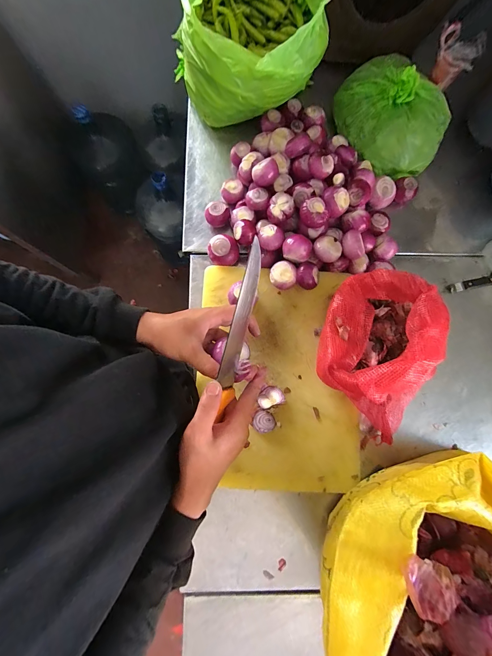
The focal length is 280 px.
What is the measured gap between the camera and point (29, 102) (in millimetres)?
911

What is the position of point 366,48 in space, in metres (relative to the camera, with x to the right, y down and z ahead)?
(0.264, -0.615, 0.619)

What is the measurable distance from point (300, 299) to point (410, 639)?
0.453 meters

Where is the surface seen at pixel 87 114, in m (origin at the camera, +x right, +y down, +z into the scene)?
(-0.562, -0.755, 0.997)

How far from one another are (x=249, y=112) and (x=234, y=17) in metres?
0.134

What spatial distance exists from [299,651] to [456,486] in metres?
0.447

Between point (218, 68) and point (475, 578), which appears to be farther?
point (218, 68)

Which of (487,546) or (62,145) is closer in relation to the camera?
(487,546)

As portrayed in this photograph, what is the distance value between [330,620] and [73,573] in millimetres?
241

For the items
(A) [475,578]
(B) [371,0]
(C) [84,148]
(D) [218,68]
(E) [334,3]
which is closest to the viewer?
(A) [475,578]

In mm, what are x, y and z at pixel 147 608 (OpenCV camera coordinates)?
(-99, 281, 283)

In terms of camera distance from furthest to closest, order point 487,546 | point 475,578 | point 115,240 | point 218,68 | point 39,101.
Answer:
1. point 115,240
2. point 39,101
3. point 218,68
4. point 487,546
5. point 475,578

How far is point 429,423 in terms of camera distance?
534mm

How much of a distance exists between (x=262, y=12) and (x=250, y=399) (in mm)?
692

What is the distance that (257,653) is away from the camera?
471 mm

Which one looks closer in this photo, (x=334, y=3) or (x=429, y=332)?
(x=429, y=332)

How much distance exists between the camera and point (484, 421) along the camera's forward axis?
53.5cm

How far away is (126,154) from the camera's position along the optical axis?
108.2 centimetres

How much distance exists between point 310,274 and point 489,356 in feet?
1.284

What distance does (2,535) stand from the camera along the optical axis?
0.488ft

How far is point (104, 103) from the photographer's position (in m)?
1.333

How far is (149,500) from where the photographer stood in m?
0.279

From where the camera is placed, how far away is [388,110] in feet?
1.753
